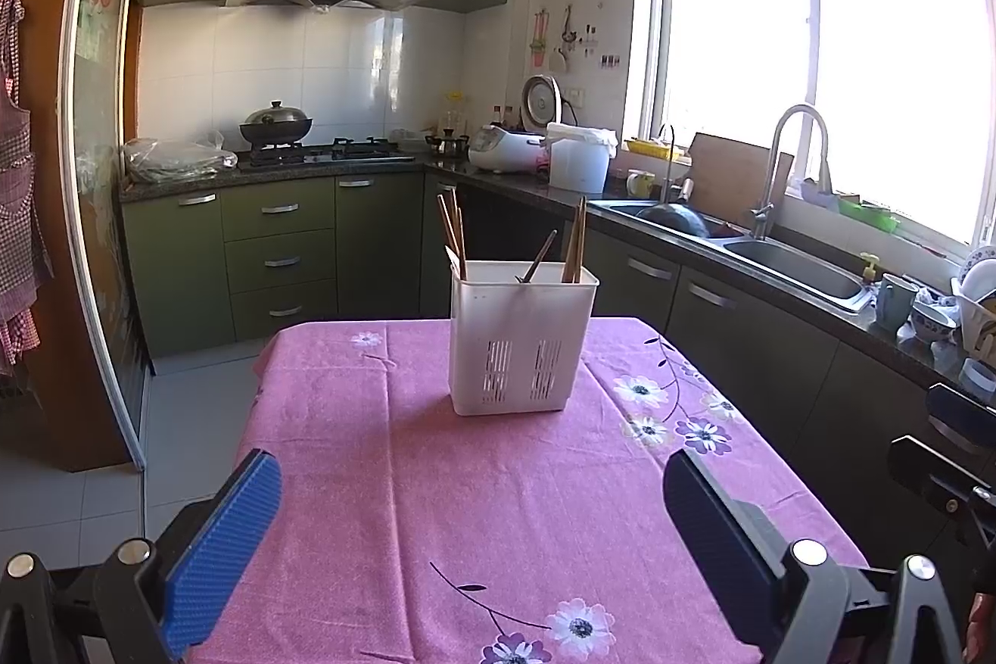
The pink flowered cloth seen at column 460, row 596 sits 29.9 centimeters from the camera.
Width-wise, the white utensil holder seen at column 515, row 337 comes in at 13.8 centimeters.
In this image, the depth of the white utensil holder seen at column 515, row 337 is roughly 45.9 centimeters.
